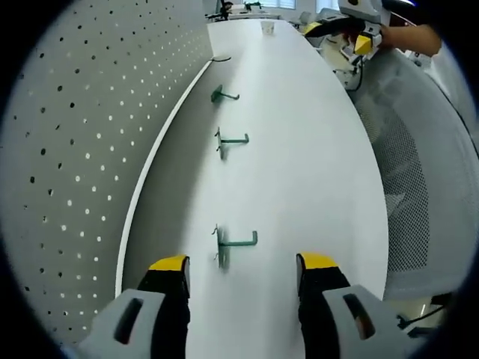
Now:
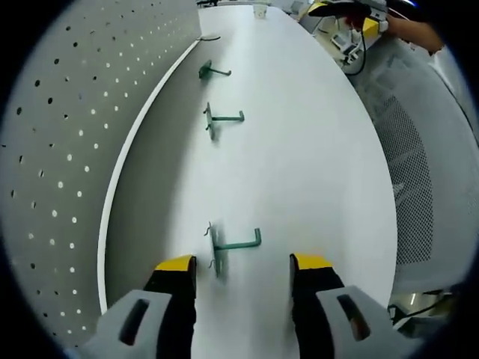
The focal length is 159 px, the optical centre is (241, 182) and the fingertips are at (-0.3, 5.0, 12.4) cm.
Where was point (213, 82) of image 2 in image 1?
[224, 106]
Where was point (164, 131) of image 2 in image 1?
[181, 150]
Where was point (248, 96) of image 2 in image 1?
[254, 119]
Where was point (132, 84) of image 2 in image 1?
[153, 107]
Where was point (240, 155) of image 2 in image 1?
[245, 171]
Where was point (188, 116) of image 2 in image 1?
[201, 136]
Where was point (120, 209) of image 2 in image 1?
[144, 212]
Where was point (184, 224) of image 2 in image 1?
[196, 225]
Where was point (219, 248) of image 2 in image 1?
[223, 244]
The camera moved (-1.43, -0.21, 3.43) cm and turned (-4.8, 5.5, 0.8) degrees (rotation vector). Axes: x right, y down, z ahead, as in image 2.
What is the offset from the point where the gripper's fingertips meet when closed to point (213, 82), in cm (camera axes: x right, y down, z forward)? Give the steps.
Same point in image 1: (224, 106)
Lens distortion: too large to triangulate
Depth ≈ 20.1 cm
Right of the camera ≈ -4.2 cm
Down from the camera ≈ -15.0 cm
Offset = (right, down, depth) - fingertips = (-4.2, -15.0, 20.1) - (-0.3, 5.0, 12.4) = (-3.9, -20.0, 7.7) cm
If I closed now, would that point be between the fingertips? no
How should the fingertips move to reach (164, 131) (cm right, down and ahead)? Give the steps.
Same point in image 1: (181, 150)
Lens distortion: too large to triangulate
Depth ≈ 16.9 cm
Right of the camera ≈ -9.4 cm
Down from the camera ≈ -6.2 cm
Offset = (right, down, depth) - fingertips = (-9.4, -6.2, 16.9) - (-0.3, 5.0, 12.4) = (-9.1, -11.2, 4.5) cm
If I closed now, would that point be between the fingertips? no
